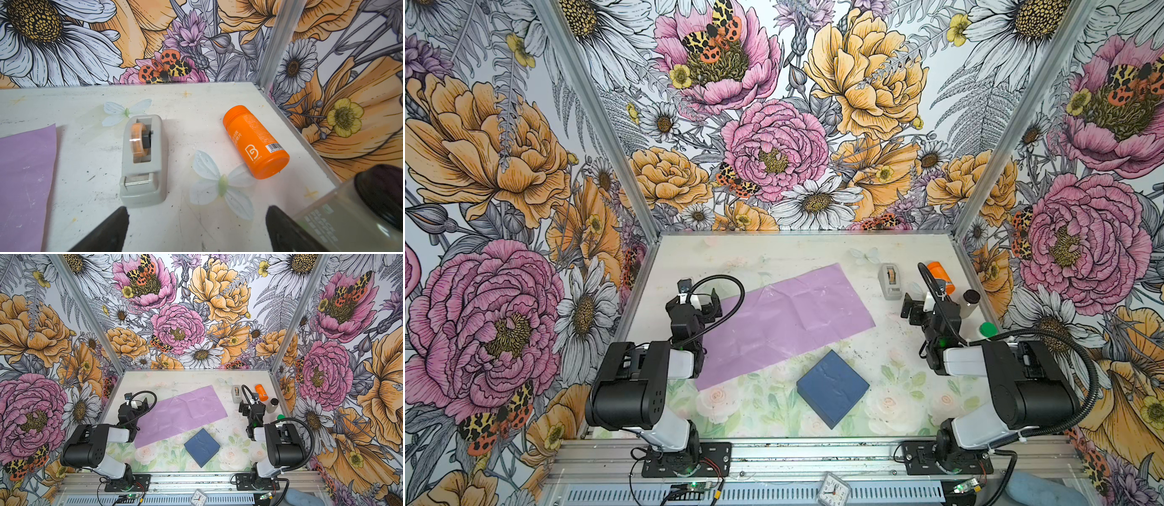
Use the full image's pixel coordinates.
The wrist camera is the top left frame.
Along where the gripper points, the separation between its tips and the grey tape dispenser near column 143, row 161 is 0.09 m.
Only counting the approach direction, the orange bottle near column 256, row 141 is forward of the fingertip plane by 0.10 m.
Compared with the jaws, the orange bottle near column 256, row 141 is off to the right.
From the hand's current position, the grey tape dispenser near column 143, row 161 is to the left.
